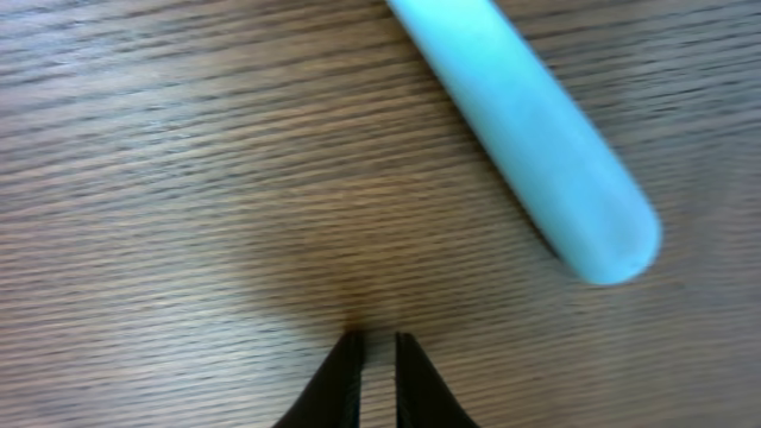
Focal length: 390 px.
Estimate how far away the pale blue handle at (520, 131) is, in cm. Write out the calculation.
True size ≈ 1.9 cm
Edges: (489, 155), (569, 96)
Size in the image = √((569 − 489)² + (155 − 96)²) = 99 px
Depth = focal length × true size ÷ size in the image = 390 × 1.9 ÷ 99 = 7.5 cm
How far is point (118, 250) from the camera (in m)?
0.082
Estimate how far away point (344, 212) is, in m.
0.085
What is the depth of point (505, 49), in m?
0.069
